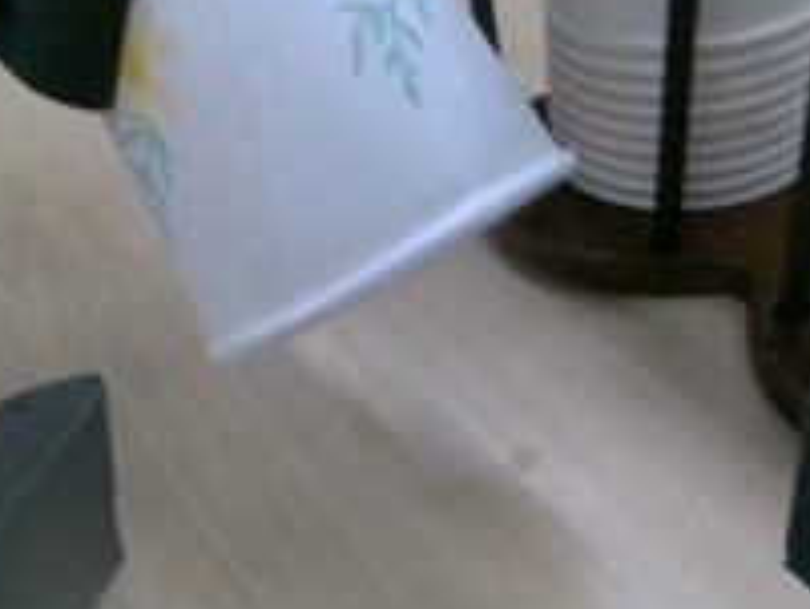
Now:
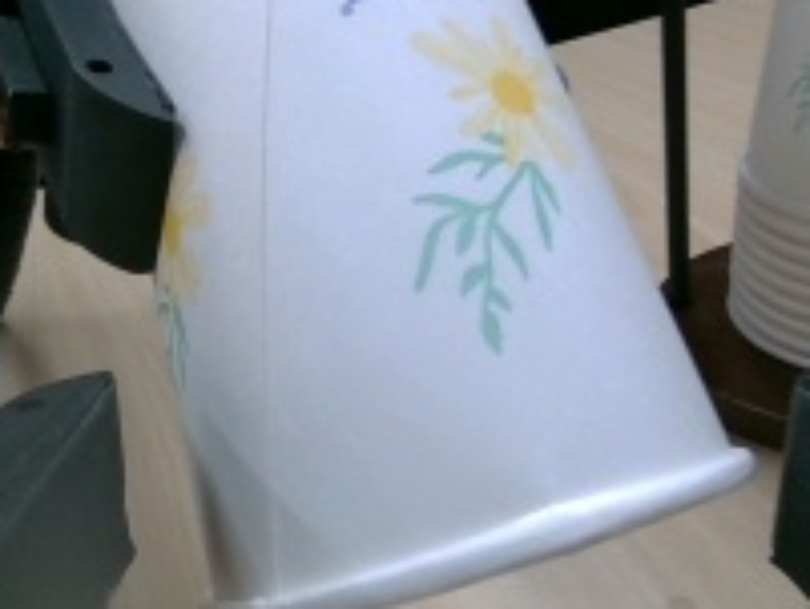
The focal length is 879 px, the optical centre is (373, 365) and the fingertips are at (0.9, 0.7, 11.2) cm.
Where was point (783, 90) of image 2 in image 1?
out of view
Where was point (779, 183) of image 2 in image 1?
[583, 16]
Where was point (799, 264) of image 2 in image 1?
[609, 99]
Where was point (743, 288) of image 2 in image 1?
[560, 132]
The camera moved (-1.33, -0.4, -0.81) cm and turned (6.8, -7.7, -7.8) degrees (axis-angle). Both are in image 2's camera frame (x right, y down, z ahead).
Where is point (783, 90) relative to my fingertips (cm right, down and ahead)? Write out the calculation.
In image 1: out of view, so can't triangulate
Depth by eye ≈ 20.9 cm
Right of the camera = (x - centre x) · depth / focal length = (783 - 373) · 20.9 / 879 = 9.7 cm
Down from the camera = (y - centre y) · depth / focal length = (90 - 365) · 20.9 / 879 = -6.5 cm
Offset = (right, down, depth) - fingertips = (9.7, -6.5, 20.9) - (0.9, 0.7, 11.2) = (8.8, -7.2, 9.7) cm
Between the fingers? no
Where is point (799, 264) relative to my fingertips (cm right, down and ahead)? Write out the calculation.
In image 1: (609, 99)
Lens distortion: small
Corrected for the turn = (609, 99) rotated by (-6.8, 7.7, 7.8) degrees = (761, 242)
Shift in x = 761 - 799 = -38 px
Pixels from centre = 761 - 373 = 388 px
Depth = (focal length · move right - pixels from centre · move ahead) / shift = (879 · (-1.33) - 388 · (-0.81)) / (-38) = (-1169.07 - (-314.28)) / (-38) = -854.79 / (-38) = 22.5 cm
Right of the camera = (x - centre x) · depth / focal length = (799 - 373) · 22.5 / 879 = 10.9 cm
Down from the camera = (y - centre y) · depth / focal length = (264 - 365) · 22.5 / 879 = -2.6 cm
Offset = (right, down, depth) - fingertips = (10.9, -2.6, 22.5) - (0.9, 0.7, 11.2) = (10.0, -3.3, 11.3) cm
Between the fingers? no
